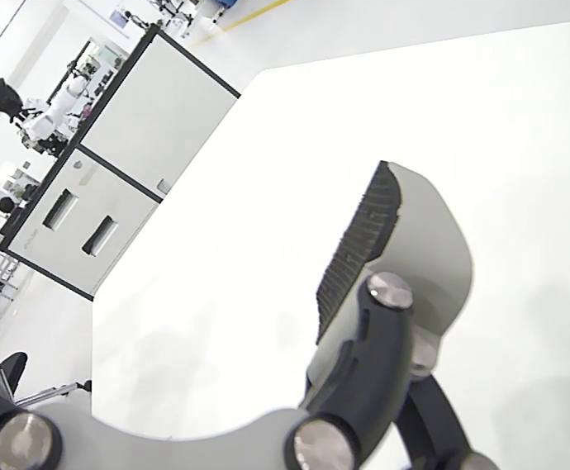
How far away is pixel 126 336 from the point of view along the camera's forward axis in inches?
22.49

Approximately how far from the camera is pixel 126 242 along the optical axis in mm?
1052

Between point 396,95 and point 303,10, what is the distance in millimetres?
3088

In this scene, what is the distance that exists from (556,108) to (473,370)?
17.6cm

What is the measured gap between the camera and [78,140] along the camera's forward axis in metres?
0.879

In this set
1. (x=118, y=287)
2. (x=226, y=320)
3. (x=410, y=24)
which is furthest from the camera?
(x=410, y=24)

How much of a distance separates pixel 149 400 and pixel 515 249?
1.240ft

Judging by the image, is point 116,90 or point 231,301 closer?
point 231,301

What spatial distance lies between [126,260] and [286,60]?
93.35 inches

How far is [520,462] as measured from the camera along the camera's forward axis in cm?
20.6

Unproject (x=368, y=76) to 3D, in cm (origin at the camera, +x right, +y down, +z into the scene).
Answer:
(9.9, -19.0, 48.2)

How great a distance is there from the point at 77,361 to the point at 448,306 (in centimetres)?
309.7

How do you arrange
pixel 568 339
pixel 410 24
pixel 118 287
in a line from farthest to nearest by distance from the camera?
pixel 410 24 > pixel 118 287 > pixel 568 339

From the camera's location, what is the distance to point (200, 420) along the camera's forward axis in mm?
370

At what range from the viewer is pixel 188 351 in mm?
442

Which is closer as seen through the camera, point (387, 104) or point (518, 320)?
point (518, 320)

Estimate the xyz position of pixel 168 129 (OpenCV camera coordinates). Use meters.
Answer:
(-0.300, -0.274, 0.974)

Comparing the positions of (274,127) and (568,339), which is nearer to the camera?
(568,339)

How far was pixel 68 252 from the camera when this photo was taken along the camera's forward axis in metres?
0.992

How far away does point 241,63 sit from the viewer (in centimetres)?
331.8

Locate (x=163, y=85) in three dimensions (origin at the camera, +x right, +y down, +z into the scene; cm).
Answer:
(-29.9, -37.5, 91.9)

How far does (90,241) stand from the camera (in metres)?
1.010

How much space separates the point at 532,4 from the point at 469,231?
1.442m
